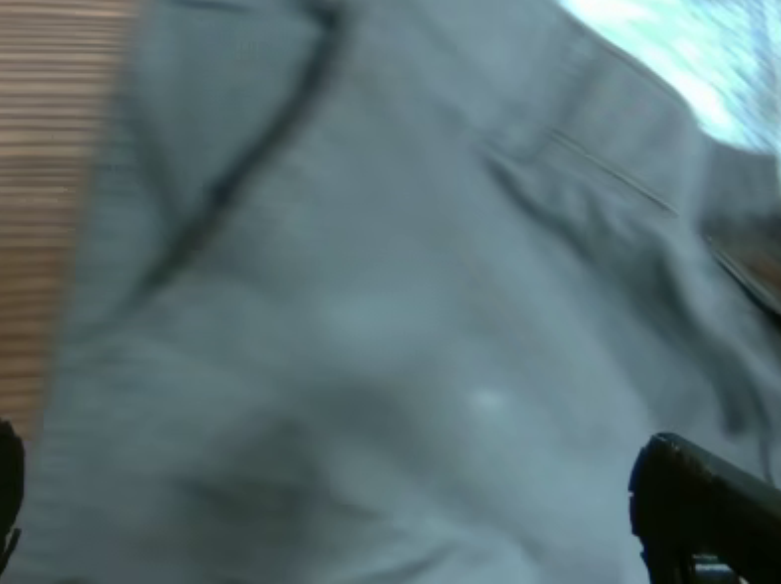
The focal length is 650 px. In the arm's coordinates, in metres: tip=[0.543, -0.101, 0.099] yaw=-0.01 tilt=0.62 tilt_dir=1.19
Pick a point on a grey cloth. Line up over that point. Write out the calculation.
Grey cloth: pixel (442, 275)
Going straight down, the gripper lands at: (242, 380)
Offset right in the picture ≈ 0.064 m
Offset up in the picture ≈ 0.033 m
Picture right, in the arm's axes = (cos(yaw), sin(yaw)) = (cos(-0.01), sin(-0.01)) = (1.000, -0.010)
Picture up, in the arm's axes = (-sin(yaw), cos(yaw)) = (0.010, 1.000)
Move = offset right × picture right + offset up × picture up = 0.064 × (1.000, -0.010) + 0.033 × (0.010, 1.000) = (0.064, 0.032) m
Goal = tip + move = (0.543, -0.101) + (0.064, 0.032) = (0.607, -0.069) m
Length of the move = √(0.064² + 0.032²) = 0.072 m
Lined up before the move (within 0.02 m)? 0.072 ≥ 0.02, so no
